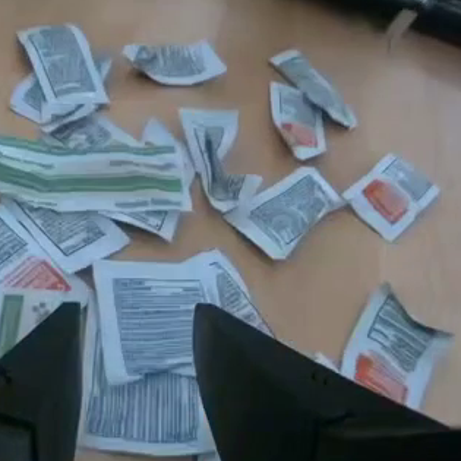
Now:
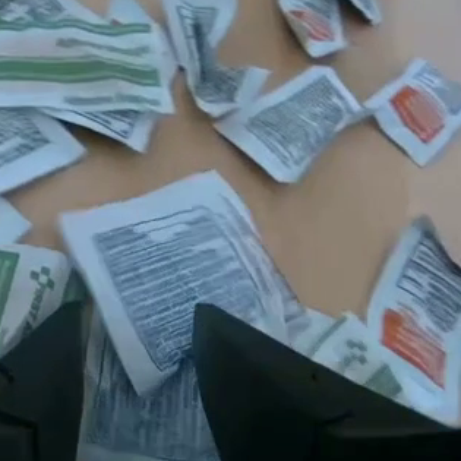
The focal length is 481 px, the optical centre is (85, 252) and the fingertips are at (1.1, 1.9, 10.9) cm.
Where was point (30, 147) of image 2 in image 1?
[92, 238]
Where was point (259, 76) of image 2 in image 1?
[256, 180]
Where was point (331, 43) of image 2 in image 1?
[315, 147]
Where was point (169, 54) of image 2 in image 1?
[188, 165]
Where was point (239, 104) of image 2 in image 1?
[242, 201]
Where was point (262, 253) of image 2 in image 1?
[252, 310]
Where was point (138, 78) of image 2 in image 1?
[166, 186]
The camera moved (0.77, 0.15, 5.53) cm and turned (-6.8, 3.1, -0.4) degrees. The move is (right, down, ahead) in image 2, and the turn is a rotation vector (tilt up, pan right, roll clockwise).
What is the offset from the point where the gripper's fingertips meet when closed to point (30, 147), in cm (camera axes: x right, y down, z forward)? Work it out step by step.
In image 1: (92, 238)
Lens distortion: small
Corrected for the turn = (92, 238) rotated by (6.8, -3.1, 0.4) degrees = (66, 180)
Parallax in x = 66 − 30 = 36 px
Pixels from centre = 66 − 85 = -19 px
Depth = (focal length × move right − pixels from centre × move ahead) / parallax = (481 × 0.77 − (-19) × 5.53) / 36 = (370.37 − (-105.07)) / 36 = 475.44 / 36 = 13.2 cm
Right of the camera = (x − centre x) × depth / focal length = (30 − 85) × 13.2 / 481 = -1.5 cm
Down from the camera = (y − centre y) × depth / focal length = (147 − 252) × 13.2 / 481 = -2.9 cm
From the fingertips = (right, down, depth) − fingertips = (-1.5, -2.9, 13.2) − (1.1, 1.9, 10.9) = (-2.6, -4.8, 2.3) cm
Between the fingers? no
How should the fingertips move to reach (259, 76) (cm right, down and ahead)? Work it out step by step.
In image 1: (256, 180)
Lens distortion: small
Corrected for the turn = (256, 180) rotated by (6.8, -3.1, 0.4) degrees = (232, 123)
Parallax in y = 123 − 76 = 47 px
Pixels from centre = 123 − 252 = -129 px
Depth = (focal length × move down − pixels from centre × move ahead) / parallax = (481 × 0.15 − (-129) × 5.53) / 47 = (72.15 − (-713.37)) / 47 = 785.52 / 47 = 16.7 cm
Right of the camera = (x − centre x) × depth / focal length = (259 − 85) × 16.7 / 481 = 6.0 cm
Down from the camera = (y − centre y) × depth / focal length = (76 − 252) × 16.7 / 481 = -6.1 cm
From the fingertips = (right, down, depth) − fingertips = (6.0, -6.1, 16.7) − (1.1, 1.9, 10.9) = (4.9, -8.0, 5.8) cm
Between the fingers? no
